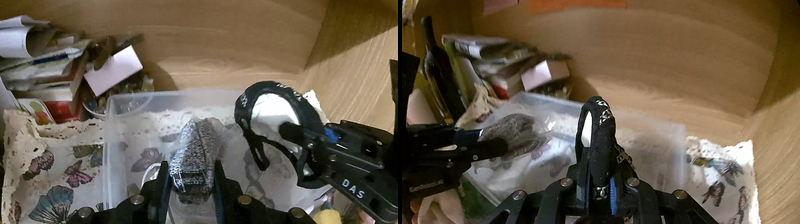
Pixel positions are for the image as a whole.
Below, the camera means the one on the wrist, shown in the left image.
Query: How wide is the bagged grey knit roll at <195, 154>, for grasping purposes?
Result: roughly 2.9 cm
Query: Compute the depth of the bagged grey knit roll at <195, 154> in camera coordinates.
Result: roughly 11.7 cm
